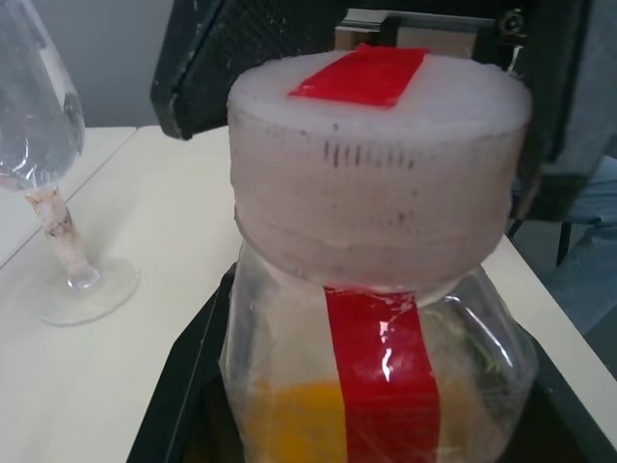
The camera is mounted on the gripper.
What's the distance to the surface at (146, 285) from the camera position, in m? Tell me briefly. 0.287 m, roughly.
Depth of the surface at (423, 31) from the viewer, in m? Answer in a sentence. It's roughly 0.098 m from the lens.
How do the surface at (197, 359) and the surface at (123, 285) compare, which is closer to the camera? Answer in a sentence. That's the surface at (197, 359).
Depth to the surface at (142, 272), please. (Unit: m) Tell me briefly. Looks like 0.300 m.
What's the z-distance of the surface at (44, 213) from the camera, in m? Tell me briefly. Looks like 0.238 m.
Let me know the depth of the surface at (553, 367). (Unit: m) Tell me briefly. Maybe 0.064 m.
